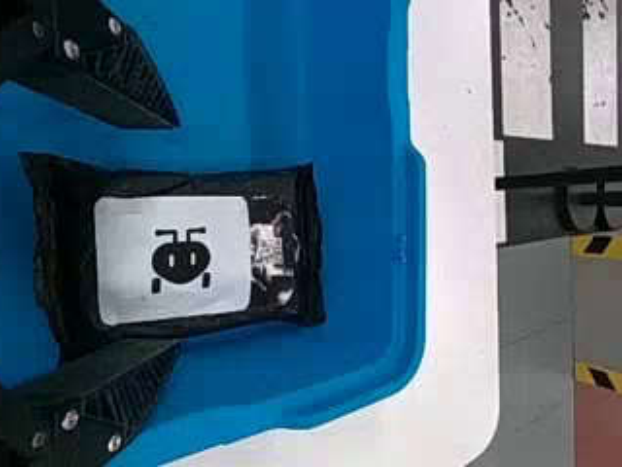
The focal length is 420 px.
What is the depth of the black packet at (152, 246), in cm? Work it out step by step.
True size ≈ 12.9 cm
Edges: (36, 258), (320, 229)
Apparent size = √((320 - 36)² + (258 - 229)²) = 285 px
Distance from the camera = focal length × true size / apparent size = 420 × 12.9 / 285 = 19.0 cm
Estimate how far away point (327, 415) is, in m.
0.187
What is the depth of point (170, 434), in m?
0.156
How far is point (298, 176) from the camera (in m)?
0.228
